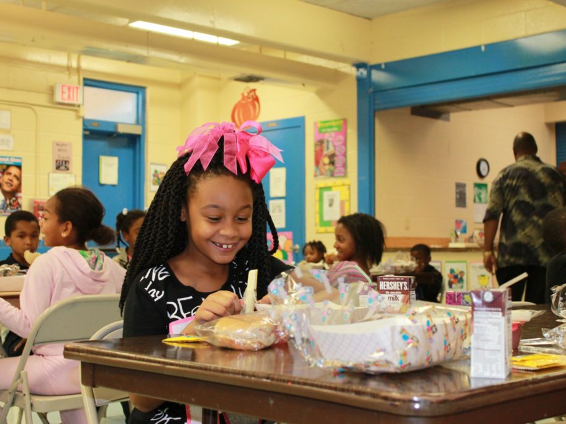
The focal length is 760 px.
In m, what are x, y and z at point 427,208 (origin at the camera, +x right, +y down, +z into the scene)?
(1.34, -0.03, 7.10)

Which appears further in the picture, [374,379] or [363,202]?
[363,202]

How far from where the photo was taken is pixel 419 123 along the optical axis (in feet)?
23.1

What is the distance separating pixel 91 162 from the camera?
24.1ft

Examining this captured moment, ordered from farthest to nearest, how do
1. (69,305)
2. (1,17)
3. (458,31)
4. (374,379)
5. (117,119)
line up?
(117,119), (458,31), (1,17), (69,305), (374,379)

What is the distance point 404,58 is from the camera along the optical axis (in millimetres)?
6394

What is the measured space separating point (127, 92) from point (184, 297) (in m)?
6.29

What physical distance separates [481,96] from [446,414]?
17.9ft

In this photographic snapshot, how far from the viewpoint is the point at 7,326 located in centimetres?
257

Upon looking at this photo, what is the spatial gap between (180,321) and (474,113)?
6.89 meters

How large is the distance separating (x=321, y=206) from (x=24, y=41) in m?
2.92

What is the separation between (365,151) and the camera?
6550 mm

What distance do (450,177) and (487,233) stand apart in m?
2.45

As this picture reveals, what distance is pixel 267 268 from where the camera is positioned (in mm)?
1845

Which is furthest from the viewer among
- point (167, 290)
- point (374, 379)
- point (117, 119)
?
point (117, 119)

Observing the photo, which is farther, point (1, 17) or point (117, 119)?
point (117, 119)

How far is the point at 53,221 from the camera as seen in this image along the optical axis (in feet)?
9.71

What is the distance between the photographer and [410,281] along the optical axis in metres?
1.42

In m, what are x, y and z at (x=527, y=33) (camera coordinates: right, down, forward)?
(1.80, -1.32, 5.63)

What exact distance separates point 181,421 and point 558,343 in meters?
0.71

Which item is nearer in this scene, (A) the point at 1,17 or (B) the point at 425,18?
(A) the point at 1,17

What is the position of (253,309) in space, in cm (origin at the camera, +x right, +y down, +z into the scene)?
(-5, 18, 140)

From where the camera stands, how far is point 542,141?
945 centimetres
